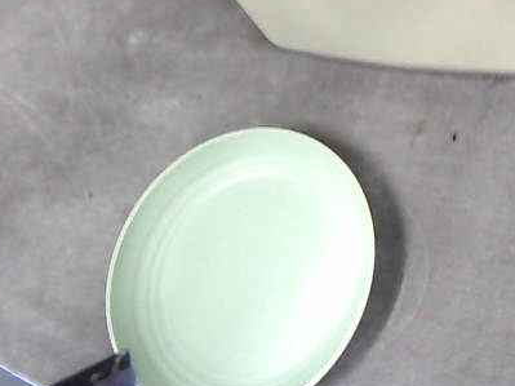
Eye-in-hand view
Input: Placing a thin print of this photo face down on a lightbox and looking down through the paper, which side would the toaster appear on: left or right?
Output: Left
Input: Looking at a transparency of this image from its reverse side, is the toaster to the right or left?
Output: Left
